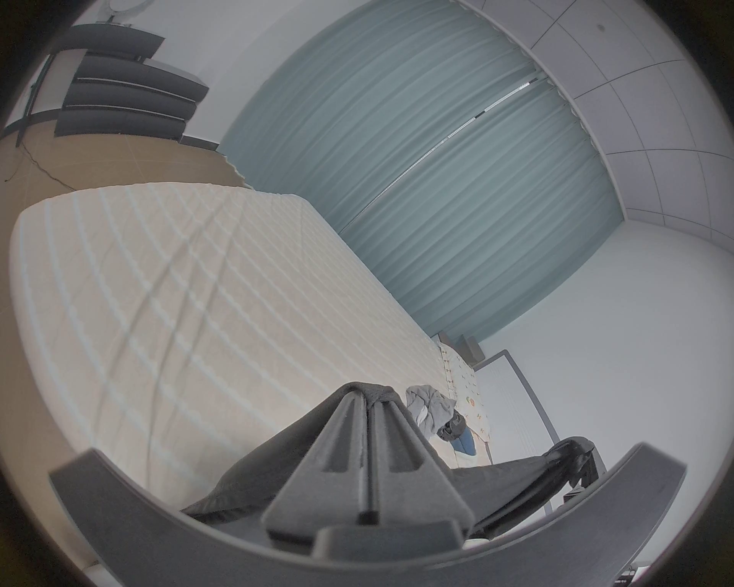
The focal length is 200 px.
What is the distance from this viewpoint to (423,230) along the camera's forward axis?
1537 mm

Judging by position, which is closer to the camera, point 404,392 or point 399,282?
point 404,392

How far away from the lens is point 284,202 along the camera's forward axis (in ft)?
3.191

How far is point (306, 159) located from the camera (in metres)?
1.456

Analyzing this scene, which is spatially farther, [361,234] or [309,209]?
[361,234]

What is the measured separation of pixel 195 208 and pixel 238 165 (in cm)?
168.4

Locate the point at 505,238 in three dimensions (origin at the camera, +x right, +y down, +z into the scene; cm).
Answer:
(117.8, -46.1, 143.4)

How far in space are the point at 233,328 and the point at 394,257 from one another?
144.0 cm

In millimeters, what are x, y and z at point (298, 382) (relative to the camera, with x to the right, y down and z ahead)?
(-153, 204, 417)

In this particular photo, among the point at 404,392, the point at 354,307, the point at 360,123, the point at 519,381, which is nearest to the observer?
the point at 404,392

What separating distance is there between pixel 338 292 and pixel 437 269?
1101 mm

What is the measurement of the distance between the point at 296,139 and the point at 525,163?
1.953 meters

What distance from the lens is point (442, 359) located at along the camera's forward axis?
55.20 inches

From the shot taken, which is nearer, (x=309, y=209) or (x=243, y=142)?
(x=309, y=209)

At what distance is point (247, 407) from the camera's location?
0.295 m

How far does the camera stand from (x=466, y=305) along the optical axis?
5.634 feet

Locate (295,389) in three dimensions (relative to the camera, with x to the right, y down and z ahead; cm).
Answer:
(-15.5, 21.4, 39.8)

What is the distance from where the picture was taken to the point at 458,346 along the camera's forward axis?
185.9 centimetres

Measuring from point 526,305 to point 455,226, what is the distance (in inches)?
42.55

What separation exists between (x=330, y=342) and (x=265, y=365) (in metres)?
0.238

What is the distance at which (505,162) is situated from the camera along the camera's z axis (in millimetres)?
1206

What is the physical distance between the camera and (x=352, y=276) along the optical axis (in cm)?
105.8

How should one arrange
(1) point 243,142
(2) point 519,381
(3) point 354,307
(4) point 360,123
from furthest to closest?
(1) point 243,142 > (4) point 360,123 > (2) point 519,381 > (3) point 354,307
